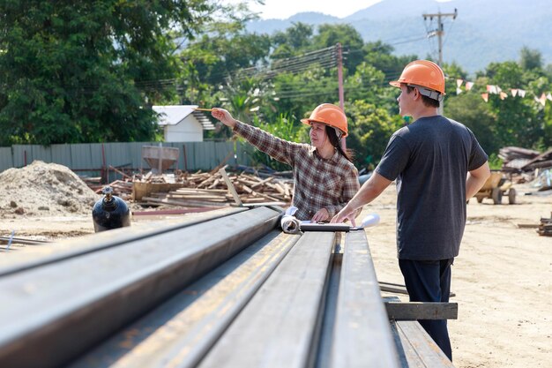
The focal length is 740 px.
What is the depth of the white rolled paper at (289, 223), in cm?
450.4
